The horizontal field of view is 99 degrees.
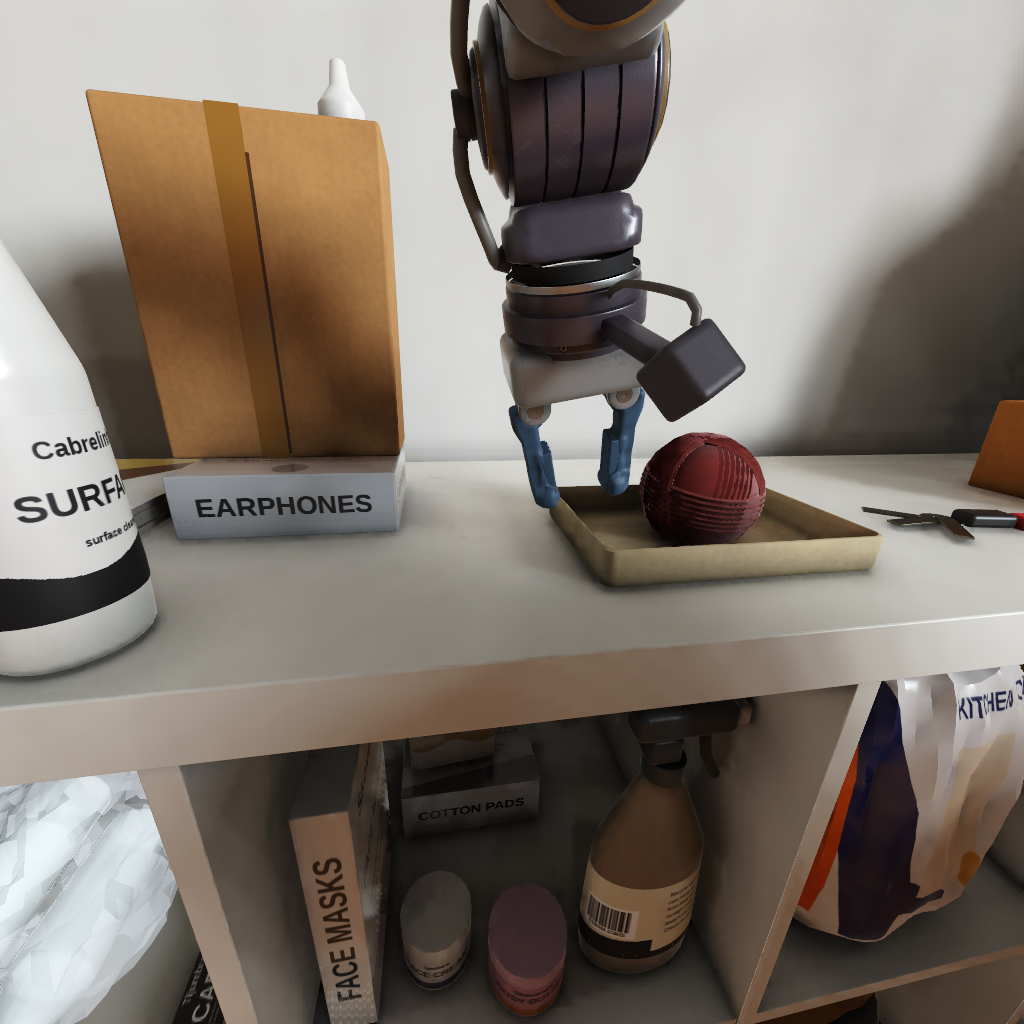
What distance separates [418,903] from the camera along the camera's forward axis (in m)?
0.378

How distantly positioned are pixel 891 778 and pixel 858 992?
0.224m

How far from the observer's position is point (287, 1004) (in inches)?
11.64

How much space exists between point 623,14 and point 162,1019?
0.653m

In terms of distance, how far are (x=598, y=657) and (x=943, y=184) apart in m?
0.809

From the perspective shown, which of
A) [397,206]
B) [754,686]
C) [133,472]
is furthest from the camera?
[397,206]

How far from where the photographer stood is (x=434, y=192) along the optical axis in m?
0.479

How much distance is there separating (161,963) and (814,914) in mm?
571

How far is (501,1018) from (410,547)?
1.280ft

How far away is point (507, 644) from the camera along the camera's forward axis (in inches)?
8.03

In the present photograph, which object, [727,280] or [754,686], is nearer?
[754,686]

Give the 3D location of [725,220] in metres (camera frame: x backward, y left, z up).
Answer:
(-0.540, -0.263, 0.360)

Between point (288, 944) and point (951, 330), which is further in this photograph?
point (951, 330)

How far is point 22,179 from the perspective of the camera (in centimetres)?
41.9

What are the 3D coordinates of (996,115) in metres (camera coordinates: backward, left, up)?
(-0.554, -0.613, 0.501)

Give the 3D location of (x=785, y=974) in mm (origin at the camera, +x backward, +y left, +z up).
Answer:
(-381, -238, -403)

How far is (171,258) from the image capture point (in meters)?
0.293

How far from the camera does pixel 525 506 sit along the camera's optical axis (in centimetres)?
39.3

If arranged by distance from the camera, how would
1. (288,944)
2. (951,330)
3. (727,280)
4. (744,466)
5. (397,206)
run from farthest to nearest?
1. (951,330)
2. (727,280)
3. (397,206)
4. (288,944)
5. (744,466)

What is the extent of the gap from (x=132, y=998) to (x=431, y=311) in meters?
0.688

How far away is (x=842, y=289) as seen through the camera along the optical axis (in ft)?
1.953

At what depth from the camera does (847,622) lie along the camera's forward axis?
8.99 inches

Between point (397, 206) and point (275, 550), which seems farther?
point (397, 206)
